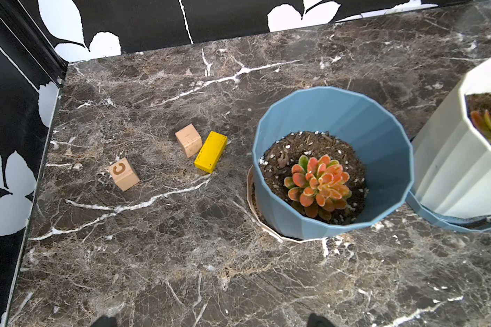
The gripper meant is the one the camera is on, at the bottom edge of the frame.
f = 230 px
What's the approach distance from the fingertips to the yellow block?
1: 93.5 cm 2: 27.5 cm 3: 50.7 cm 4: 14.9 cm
2
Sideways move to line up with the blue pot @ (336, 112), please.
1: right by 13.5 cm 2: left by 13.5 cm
1
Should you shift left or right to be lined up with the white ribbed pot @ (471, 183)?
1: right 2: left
1
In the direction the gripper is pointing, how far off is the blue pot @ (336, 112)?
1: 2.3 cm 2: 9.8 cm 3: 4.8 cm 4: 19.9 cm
4
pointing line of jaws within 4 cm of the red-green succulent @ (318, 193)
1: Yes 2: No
2
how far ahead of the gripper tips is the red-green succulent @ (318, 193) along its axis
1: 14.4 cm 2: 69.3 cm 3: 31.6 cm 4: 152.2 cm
1
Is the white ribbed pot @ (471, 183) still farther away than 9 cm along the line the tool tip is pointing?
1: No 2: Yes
2
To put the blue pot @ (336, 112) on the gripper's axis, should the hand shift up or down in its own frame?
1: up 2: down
1
